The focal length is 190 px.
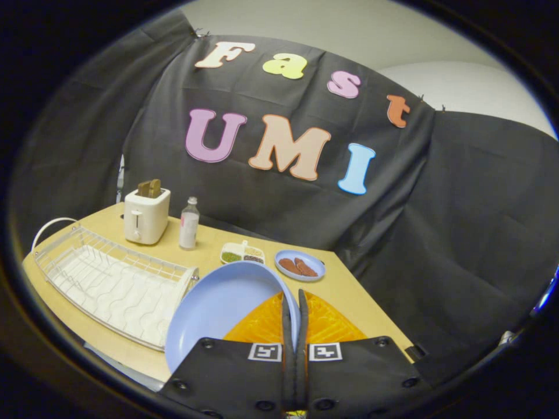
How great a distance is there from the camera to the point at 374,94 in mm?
824

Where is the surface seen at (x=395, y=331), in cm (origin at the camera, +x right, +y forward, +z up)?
(33.4, 37.2, -41.6)

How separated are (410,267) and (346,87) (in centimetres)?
120.2

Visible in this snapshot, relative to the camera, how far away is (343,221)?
36.83 inches

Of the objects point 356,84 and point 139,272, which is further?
point 356,84

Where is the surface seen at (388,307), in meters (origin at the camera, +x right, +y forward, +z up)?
(0.599, 0.808, -0.633)

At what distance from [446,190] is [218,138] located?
3.994ft

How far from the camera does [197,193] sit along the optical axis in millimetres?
888

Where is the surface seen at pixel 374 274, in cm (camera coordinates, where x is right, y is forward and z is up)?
(56.7, 99.1, -45.1)

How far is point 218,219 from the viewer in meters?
0.940

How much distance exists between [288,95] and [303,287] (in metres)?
0.981

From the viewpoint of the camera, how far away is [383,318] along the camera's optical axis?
435 millimetres

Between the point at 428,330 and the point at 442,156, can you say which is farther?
the point at 442,156

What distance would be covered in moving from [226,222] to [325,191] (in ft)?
1.729

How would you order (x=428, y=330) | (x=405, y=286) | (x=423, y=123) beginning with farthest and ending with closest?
(x=423, y=123)
(x=405, y=286)
(x=428, y=330)

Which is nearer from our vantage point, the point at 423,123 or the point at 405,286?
the point at 405,286

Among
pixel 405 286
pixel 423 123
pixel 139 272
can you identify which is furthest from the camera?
pixel 423 123

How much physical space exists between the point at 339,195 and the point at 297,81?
29.37 inches

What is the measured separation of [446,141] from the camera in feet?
2.477

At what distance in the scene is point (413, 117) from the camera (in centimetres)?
85.7

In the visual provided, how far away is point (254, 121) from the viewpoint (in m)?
0.824

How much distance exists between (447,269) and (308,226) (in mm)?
767

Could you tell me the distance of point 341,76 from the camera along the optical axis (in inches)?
31.11
